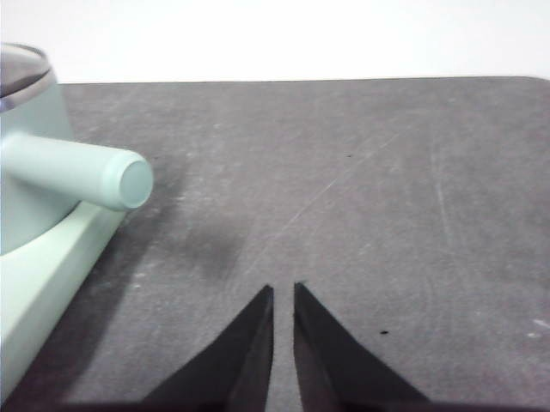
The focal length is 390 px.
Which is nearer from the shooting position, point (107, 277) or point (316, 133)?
point (107, 277)

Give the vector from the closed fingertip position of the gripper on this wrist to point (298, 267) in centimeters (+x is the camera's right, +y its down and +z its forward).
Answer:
(1.2, 1.8, 17.3)

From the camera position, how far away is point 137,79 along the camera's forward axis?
2.261 ft

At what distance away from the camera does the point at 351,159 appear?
1.432ft

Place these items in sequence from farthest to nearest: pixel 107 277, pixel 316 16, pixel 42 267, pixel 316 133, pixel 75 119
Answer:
pixel 316 16 → pixel 75 119 → pixel 316 133 → pixel 107 277 → pixel 42 267

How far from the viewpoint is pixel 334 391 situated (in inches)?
2.68

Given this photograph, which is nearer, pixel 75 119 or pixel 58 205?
pixel 58 205

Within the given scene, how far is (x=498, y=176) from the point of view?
40.0 centimetres

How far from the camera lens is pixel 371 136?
1.585 feet

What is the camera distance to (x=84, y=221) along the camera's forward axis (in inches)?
10.14

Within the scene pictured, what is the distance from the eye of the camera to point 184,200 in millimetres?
375

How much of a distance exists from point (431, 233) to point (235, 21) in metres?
0.486

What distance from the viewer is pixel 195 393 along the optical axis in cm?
6.8

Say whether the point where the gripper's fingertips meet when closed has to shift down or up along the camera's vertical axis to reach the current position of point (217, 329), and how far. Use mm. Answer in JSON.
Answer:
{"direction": "down", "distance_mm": 51}

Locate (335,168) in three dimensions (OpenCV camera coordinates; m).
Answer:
(0.058, -0.039, 0.420)

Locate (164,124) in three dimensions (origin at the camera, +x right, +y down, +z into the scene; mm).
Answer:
(-160, -110, 529)

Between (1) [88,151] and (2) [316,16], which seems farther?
(2) [316,16]

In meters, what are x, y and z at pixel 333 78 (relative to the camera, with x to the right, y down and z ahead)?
(0.090, -0.219, 0.673)

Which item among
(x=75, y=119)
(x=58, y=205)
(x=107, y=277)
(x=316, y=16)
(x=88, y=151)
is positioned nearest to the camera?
(x=88, y=151)

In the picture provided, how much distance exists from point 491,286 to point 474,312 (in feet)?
0.104

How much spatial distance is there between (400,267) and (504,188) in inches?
6.59

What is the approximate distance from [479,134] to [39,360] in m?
0.500

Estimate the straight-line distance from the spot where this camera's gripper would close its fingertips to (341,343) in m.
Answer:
0.041

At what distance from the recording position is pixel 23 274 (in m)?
0.217

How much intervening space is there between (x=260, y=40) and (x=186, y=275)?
0.482 m

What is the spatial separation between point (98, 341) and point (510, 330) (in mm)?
259

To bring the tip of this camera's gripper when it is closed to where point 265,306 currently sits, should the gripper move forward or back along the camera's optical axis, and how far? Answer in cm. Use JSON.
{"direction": "back", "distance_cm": 1.9}
